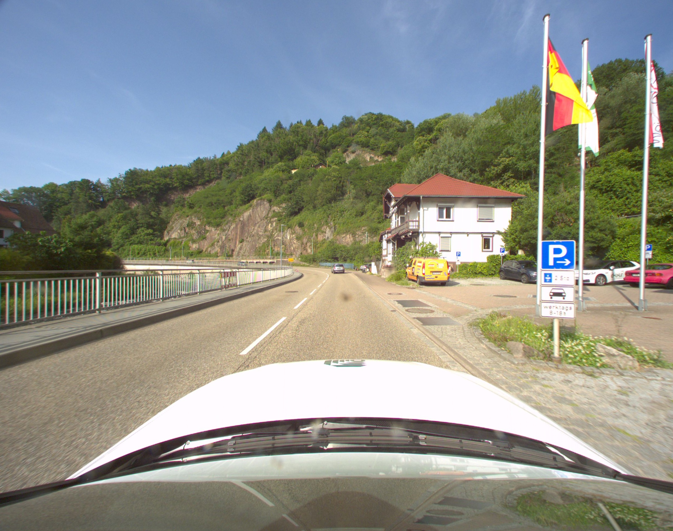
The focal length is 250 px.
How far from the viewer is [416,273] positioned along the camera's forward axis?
58.1 feet

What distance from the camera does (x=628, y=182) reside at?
2140 centimetres

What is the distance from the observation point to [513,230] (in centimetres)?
2301

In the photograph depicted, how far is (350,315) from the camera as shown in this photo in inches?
310

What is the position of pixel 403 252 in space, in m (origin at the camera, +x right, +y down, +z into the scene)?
(5.61, -1.06, 22.68)

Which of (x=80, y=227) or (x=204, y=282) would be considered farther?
(x=80, y=227)

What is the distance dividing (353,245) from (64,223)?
56.0m

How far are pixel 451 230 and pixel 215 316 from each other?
71.0 feet

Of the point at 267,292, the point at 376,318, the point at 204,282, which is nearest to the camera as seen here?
the point at 376,318

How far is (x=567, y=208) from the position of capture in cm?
1828

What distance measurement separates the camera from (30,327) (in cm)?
553

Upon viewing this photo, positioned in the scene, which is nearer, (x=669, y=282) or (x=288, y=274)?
(x=669, y=282)

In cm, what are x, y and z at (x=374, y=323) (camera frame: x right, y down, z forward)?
(88, 156, 665)

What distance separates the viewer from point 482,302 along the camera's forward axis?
9.63m

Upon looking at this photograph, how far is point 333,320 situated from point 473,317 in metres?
3.97

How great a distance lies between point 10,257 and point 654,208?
66899mm

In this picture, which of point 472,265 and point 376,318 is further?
point 472,265

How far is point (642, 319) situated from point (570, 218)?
50.7ft

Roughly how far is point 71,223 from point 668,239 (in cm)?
7553

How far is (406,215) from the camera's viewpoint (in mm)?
27853

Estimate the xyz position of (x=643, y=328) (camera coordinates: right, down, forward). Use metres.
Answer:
(6.62, 1.39, 5.51)

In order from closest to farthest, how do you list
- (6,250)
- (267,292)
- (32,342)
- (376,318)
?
(32,342)
(376,318)
(267,292)
(6,250)

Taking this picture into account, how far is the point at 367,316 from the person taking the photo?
759 cm
